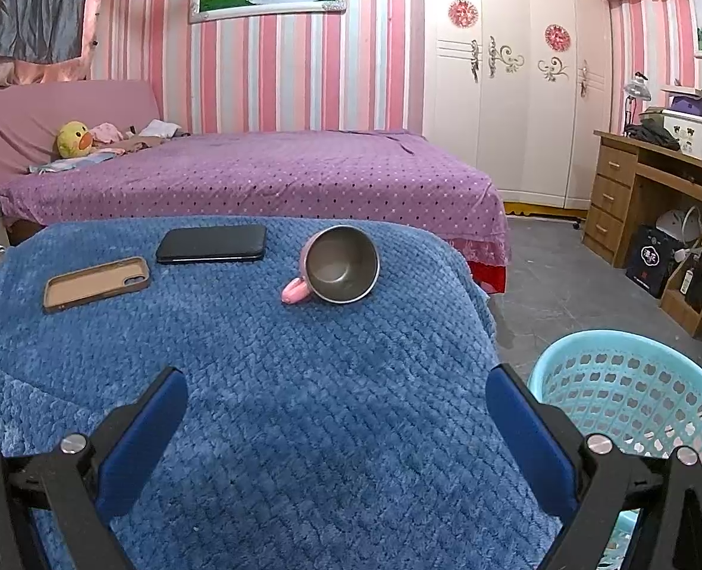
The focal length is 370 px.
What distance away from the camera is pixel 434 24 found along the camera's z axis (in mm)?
1882

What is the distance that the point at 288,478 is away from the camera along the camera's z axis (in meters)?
0.20

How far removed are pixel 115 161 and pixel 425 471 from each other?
5.865 feet

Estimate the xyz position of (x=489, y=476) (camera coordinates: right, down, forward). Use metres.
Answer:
(0.087, 0.120, 0.194)

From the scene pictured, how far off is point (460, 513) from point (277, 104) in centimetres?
302.2

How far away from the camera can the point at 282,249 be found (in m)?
0.48

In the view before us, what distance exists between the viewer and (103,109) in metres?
1.86

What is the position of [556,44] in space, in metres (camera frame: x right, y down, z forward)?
(1.492, -1.668, 1.877)

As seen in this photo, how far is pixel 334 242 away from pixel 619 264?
2041mm

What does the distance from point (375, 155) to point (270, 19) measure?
1.99 metres

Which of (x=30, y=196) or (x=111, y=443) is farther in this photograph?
(x=30, y=196)

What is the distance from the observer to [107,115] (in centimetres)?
191.5

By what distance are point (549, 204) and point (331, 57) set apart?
2.04 metres

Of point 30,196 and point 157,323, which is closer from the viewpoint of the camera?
point 157,323

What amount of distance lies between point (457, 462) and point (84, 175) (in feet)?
5.17

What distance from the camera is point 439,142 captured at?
7.376 feet

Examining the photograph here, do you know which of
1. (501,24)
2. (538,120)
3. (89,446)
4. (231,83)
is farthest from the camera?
(231,83)

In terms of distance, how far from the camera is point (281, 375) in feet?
0.92

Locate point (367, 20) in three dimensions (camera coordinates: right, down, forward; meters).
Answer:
(0.151, -2.070, 2.336)

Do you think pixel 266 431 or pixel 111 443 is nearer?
pixel 111 443

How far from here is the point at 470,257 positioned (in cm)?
112.5

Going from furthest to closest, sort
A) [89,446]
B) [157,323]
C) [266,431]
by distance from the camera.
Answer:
[157,323] > [266,431] > [89,446]

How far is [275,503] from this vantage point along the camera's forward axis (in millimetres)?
183
